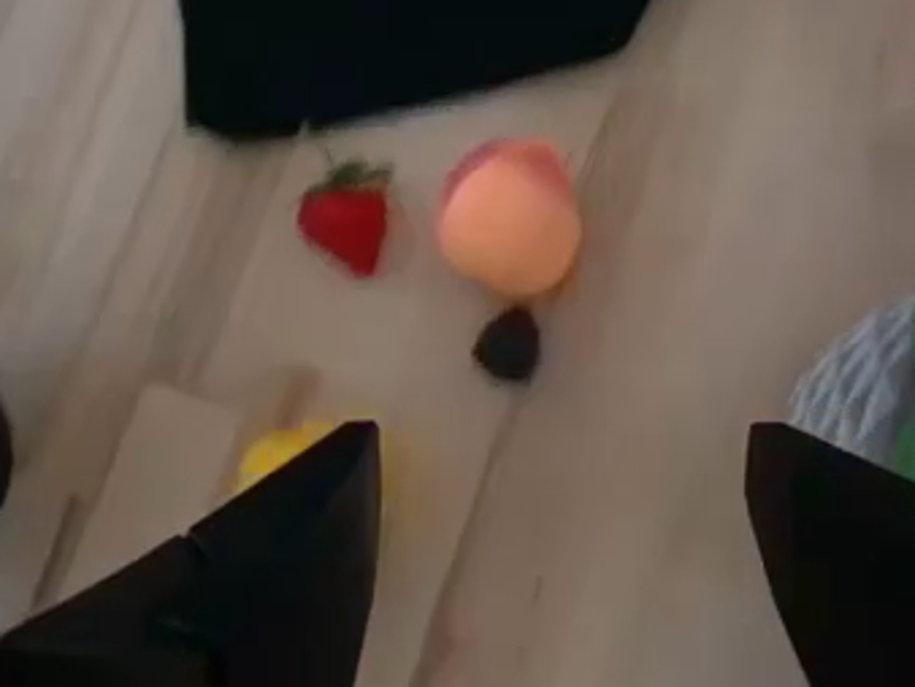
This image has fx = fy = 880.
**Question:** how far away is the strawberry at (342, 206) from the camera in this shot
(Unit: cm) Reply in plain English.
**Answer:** The strawberry at (342, 206) lies at roughly 30.6 cm from the camera.

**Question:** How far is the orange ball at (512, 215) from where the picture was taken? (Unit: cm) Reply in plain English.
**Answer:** The z-distance from the camera to the orange ball at (512, 215) is 28.1 cm.

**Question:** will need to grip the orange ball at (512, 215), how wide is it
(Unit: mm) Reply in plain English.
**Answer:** The true width of the orange ball at (512, 215) is 45 mm.

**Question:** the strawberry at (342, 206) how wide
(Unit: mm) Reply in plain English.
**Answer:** From the image, the width of the strawberry at (342, 206) is estimated at 30 mm.

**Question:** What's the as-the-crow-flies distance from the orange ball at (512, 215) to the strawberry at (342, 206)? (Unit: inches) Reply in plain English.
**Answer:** The straight-line distance between the orange ball at (512, 215) and the strawberry at (342, 206) is 2.5 in.

